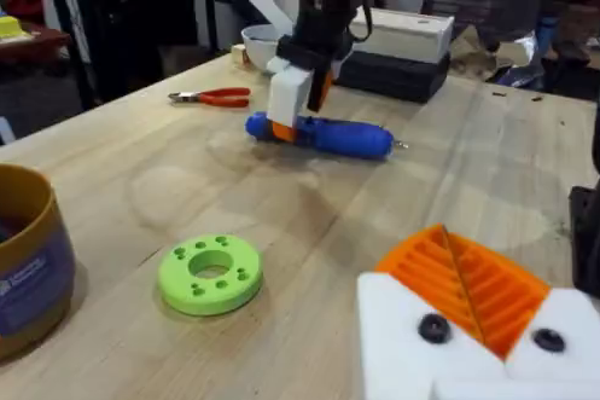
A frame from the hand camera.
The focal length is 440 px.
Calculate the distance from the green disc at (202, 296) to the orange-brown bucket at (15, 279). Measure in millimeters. Close to 125 mm.
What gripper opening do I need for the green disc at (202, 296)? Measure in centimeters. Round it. Somewhere near 9 cm.
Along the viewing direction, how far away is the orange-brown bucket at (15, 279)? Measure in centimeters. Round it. That's 29 cm.
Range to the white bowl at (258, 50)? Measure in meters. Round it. Looks like 0.81 m.
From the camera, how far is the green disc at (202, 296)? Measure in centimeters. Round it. I'd estimate 36 cm.
